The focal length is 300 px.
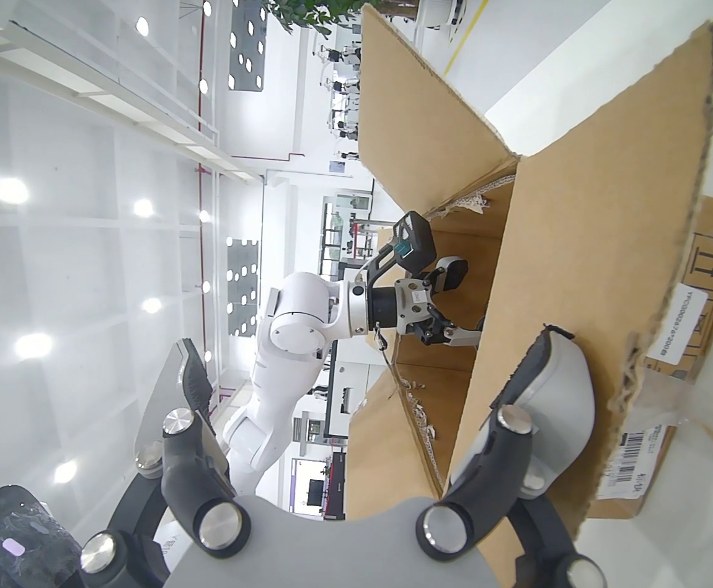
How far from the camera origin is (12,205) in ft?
8.23

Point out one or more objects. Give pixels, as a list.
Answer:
- box wall (574, 238)

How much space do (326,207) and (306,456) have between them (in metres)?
4.14

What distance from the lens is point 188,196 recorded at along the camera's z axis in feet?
15.81

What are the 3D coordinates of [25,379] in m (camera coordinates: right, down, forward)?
(-3.359, 0.858, 2.674)

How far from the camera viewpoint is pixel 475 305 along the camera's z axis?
0.50m

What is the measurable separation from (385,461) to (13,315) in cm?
404.9

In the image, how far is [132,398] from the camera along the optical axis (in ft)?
13.00

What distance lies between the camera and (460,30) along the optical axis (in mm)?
2517

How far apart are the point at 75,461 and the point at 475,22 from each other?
5947 millimetres

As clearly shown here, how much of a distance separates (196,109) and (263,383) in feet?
18.05

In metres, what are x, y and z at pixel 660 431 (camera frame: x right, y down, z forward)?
(0.216, 0.097, 0.206)

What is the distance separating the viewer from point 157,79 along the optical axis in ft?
12.18

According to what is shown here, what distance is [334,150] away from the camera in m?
4.92

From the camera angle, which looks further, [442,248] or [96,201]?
[96,201]

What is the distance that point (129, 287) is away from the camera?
12.666 feet

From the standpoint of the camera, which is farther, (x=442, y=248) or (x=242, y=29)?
(x=242, y=29)
